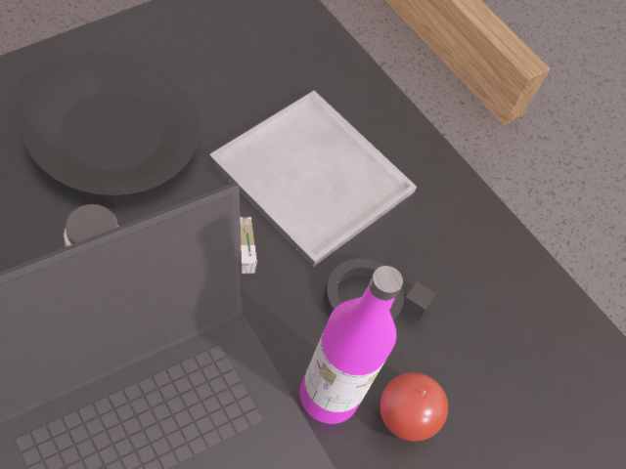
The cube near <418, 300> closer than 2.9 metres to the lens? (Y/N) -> Y
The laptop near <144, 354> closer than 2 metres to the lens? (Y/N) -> Y
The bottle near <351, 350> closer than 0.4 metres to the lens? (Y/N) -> N
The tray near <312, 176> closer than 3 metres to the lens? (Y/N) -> Y
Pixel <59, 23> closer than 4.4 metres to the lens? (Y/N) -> Y
